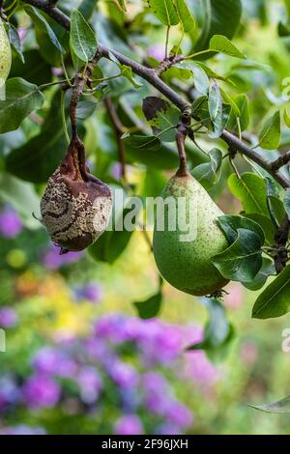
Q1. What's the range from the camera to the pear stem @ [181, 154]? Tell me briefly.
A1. Maybe 0.822 meters.

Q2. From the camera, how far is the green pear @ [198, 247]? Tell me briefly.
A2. It's 0.815 meters away.

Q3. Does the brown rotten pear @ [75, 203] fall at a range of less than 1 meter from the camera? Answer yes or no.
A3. yes

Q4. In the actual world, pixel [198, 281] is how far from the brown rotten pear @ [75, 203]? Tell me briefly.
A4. The distance is about 0.114 meters.

